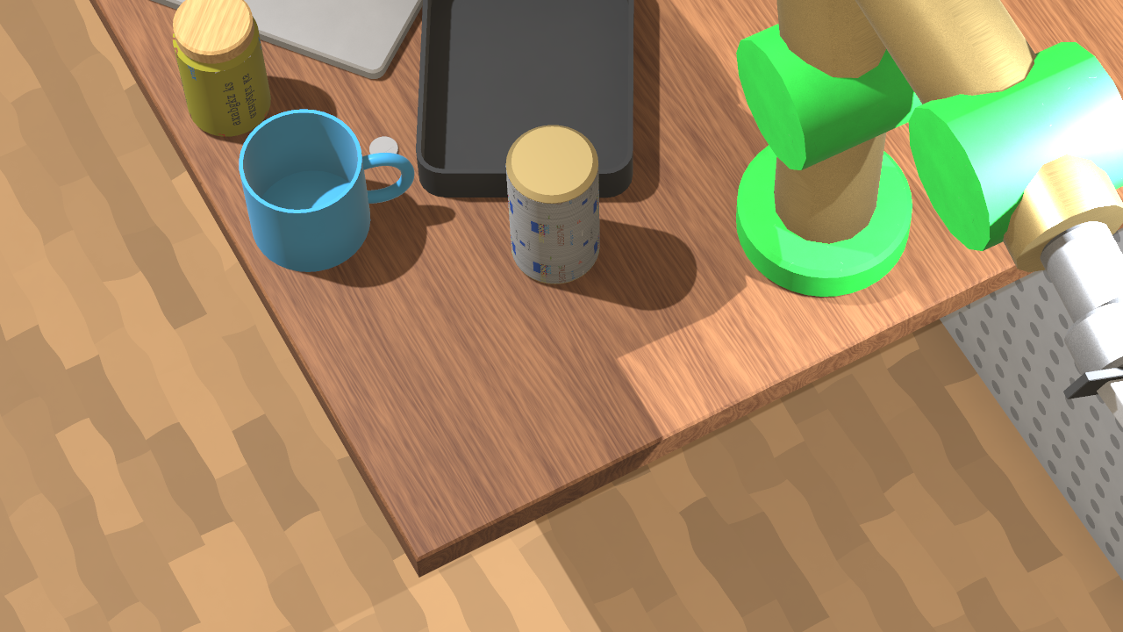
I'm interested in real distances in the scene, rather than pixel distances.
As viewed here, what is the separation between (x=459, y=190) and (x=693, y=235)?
0.589 feet

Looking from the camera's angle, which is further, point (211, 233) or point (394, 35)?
point (211, 233)

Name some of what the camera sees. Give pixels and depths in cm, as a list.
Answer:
- coin (383, 146): 229.8 cm
- can (554, 204): 213.5 cm

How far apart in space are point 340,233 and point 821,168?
361 mm

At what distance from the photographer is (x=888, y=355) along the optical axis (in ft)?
10.475

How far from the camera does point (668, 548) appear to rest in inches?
121.53

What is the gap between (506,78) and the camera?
232.5 centimetres

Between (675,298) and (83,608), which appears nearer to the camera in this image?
(675,298)

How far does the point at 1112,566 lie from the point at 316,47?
1147 millimetres

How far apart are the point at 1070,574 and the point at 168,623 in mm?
917

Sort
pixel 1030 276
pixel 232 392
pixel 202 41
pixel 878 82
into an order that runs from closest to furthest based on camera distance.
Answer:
pixel 878 82 < pixel 202 41 < pixel 1030 276 < pixel 232 392

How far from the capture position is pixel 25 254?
3.275m

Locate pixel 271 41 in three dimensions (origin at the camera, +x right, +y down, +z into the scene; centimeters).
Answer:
(-22.6, -21.3, 234.5)

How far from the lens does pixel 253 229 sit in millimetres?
2238

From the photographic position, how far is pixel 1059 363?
2957mm

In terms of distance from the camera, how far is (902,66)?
1.900 m

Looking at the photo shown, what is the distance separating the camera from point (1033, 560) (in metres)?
3.072

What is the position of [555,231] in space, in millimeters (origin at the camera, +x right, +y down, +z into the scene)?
(-4, -61, 2167)
